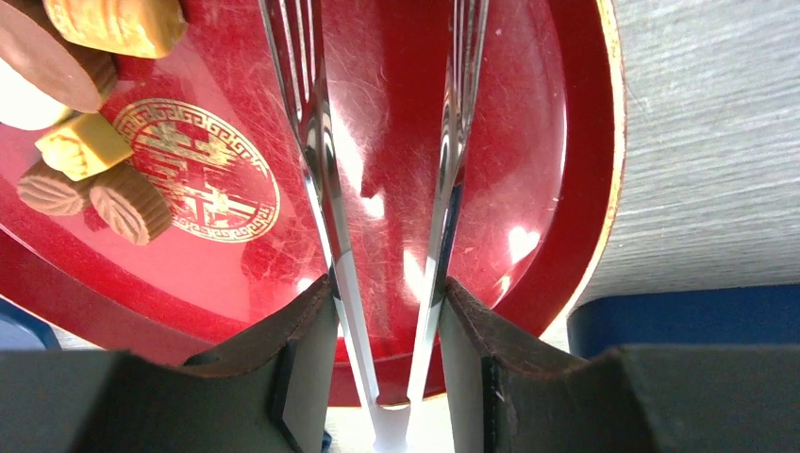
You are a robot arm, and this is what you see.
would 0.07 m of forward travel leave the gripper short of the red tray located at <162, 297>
No.
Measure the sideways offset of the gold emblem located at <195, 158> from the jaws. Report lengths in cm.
7.4 cm left to line up with the gold emblem located at <195, 158>.
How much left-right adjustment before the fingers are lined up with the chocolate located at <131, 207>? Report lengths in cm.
Roughly 10.4 cm left.
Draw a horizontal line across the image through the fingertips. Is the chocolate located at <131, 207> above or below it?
In the image, the chocolate located at <131, 207> is above the fingertips.
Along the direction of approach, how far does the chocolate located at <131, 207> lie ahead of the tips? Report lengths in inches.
It's 1.2 in.
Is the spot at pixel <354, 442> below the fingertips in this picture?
Yes.
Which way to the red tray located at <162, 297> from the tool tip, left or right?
Left!
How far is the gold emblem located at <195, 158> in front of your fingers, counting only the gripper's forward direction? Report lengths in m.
0.042 m ahead.
